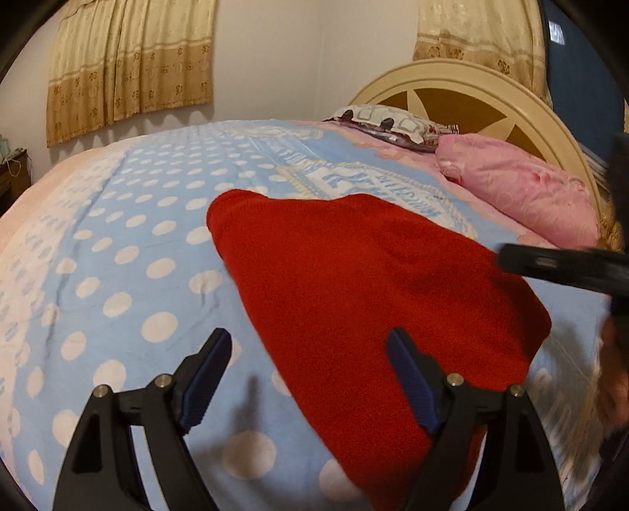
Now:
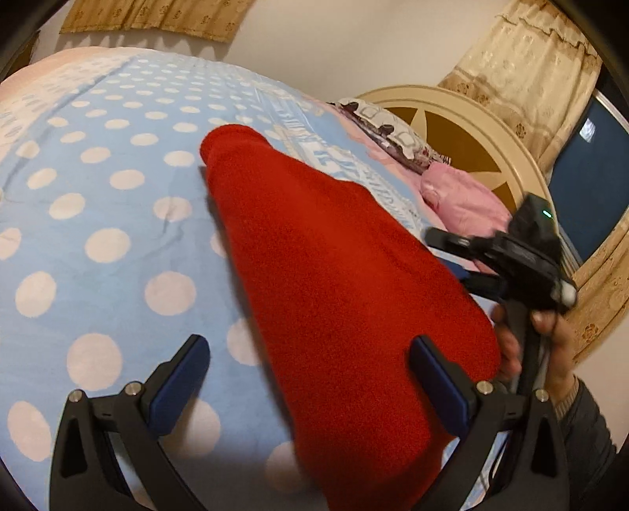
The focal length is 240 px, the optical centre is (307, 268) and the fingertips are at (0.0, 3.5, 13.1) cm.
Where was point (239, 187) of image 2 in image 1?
[240, 248]
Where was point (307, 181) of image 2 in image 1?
[302, 215]
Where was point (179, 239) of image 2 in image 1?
[217, 305]
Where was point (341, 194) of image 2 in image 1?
[338, 214]
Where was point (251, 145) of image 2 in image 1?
[243, 206]
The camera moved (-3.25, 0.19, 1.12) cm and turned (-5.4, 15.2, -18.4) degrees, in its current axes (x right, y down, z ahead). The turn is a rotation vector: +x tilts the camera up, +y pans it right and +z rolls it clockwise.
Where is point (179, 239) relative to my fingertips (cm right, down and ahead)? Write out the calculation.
Match in image 1: (217, 305)
Lens distortion: too large to triangulate
Estimated depth ~ 13.8 cm
Right of the camera ~ -8.2 cm
Down from the camera ~ -1.9 cm
Offset = (right, down, depth) - fingertips = (-8.2, -1.9, 13.8) - (0.0, 3.5, 13.1) = (-8.2, -5.4, 0.7) cm
Between the fingers? no
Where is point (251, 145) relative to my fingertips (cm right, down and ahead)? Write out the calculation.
Match in image 1: (243, 206)
Lens distortion: too large to triangulate
Estimated depth ~ 16.6 cm
Right of the camera ~ -4.4 cm
Down from the camera ~ -9.6 cm
Offset = (right, down, depth) - fingertips = (-4.4, -9.6, 16.6) - (0.0, 3.5, 13.1) = (-4.4, -13.1, 3.5) cm
Between the fingers? no
